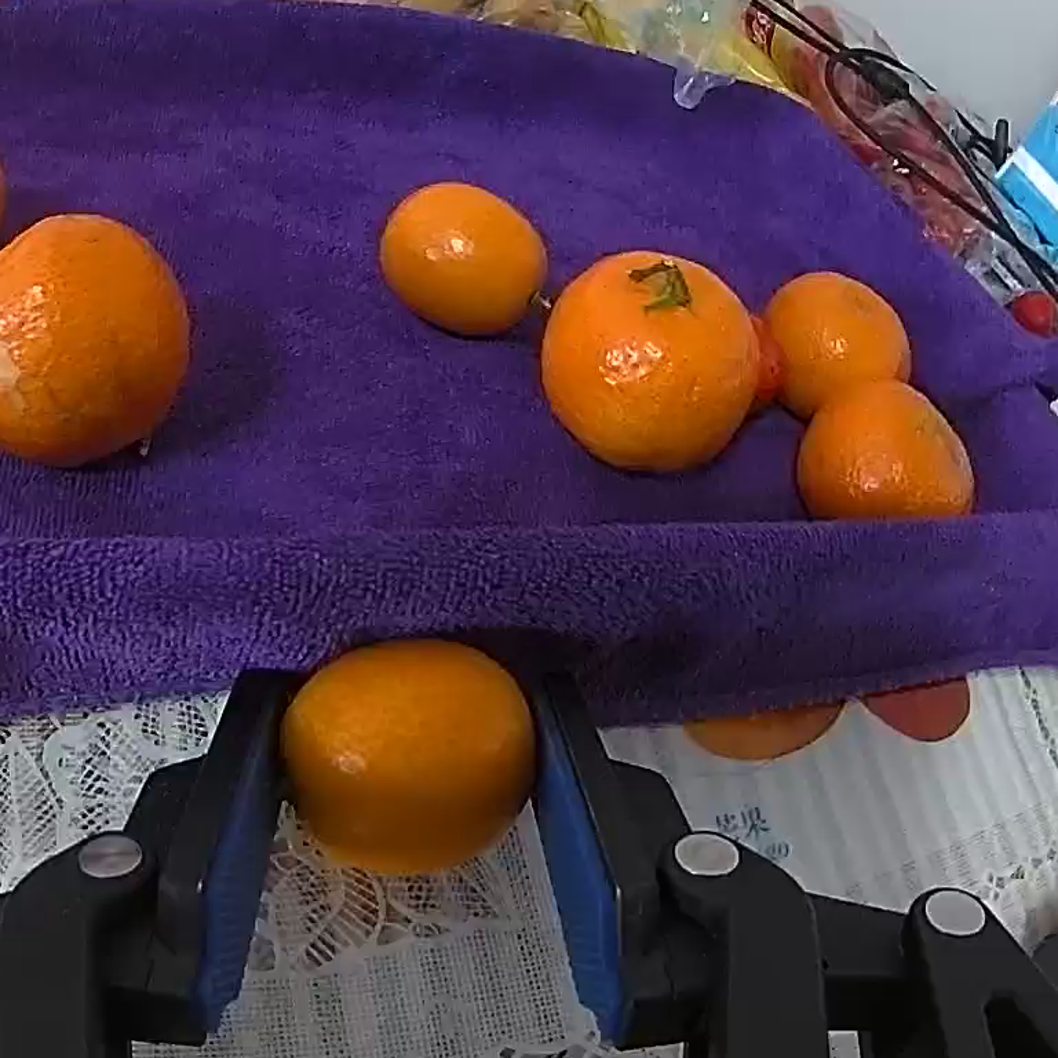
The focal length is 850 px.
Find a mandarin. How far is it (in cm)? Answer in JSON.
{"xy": [407, 758], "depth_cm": 9.7}
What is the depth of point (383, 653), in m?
0.106
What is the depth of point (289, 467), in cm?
15.5
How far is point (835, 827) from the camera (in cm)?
13.1
